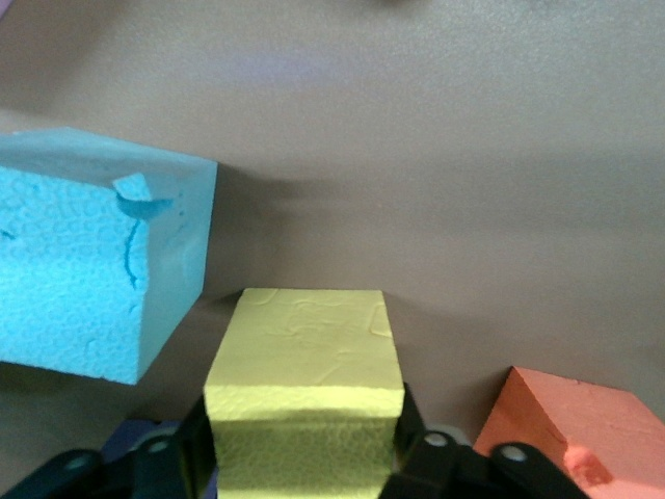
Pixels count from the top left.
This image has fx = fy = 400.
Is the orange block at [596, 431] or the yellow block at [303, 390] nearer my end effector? yellow block
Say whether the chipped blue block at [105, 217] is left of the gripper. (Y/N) Y
